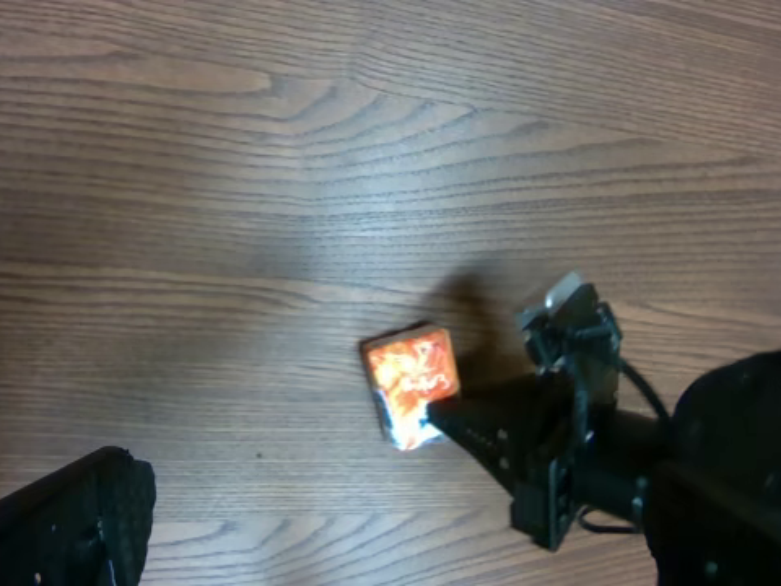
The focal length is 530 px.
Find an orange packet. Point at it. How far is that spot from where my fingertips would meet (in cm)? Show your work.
Where the fingertips would meet: at (389, 481), depth ≈ 9.5 cm
Orange packet: at (409, 358), depth ≈ 32.7 cm
Forward = object depth − fingertip depth = 32.7 − 9.5 = 23.2 cm
Right of the fingertips ≈ 1.0 cm
Down from the fingertips ≈ 0.6 cm
Straight-line distance = √(forward² + right² + down²) = √(23.2² + 1.0² + 0.6²) = 23.2 cm
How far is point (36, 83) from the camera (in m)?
0.28
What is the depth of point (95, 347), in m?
0.31
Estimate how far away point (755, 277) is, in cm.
42.3
